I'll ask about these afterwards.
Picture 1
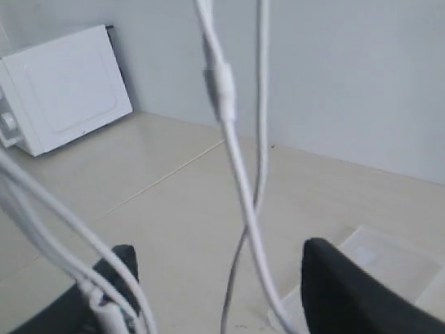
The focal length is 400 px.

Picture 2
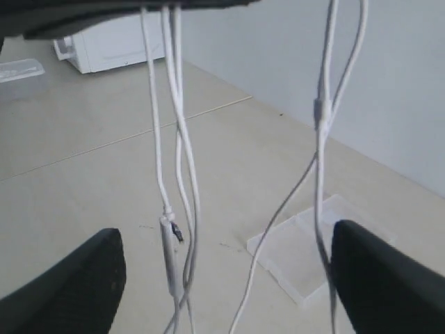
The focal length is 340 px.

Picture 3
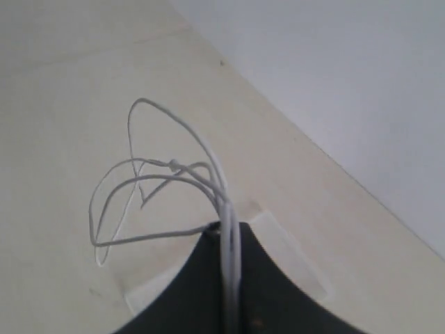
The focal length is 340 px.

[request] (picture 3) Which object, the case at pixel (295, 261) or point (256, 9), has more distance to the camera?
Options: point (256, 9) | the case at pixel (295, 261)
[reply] point (256, 9)
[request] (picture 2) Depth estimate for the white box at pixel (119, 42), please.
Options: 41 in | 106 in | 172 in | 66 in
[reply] 41 in
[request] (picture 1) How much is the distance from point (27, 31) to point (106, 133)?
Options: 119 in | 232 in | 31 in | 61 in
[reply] 31 in
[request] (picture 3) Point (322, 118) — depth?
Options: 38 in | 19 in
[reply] 19 in
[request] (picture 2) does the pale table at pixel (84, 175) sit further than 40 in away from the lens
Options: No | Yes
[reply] No
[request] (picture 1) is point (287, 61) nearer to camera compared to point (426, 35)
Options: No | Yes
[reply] No
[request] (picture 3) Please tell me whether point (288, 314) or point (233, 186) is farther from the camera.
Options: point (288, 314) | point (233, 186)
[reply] point (233, 186)
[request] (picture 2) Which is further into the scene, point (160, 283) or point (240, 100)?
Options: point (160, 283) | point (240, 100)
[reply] point (240, 100)
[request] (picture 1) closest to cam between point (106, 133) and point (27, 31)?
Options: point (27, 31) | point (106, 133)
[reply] point (106, 133)
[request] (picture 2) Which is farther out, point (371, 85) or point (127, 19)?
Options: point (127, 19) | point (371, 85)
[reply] point (127, 19)
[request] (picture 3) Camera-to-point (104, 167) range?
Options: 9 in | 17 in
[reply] 17 in
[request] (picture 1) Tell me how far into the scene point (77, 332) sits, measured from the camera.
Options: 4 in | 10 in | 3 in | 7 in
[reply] 3 in
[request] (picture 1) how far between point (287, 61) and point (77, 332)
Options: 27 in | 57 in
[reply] 27 in
